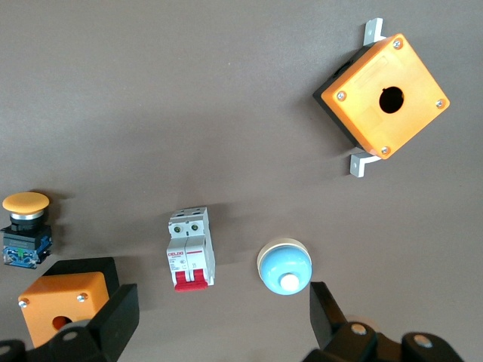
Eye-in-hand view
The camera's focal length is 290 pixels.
**Looking at the picture, what's the actual width of the blue dome at (284, 265)? In cm, please.**
6.1

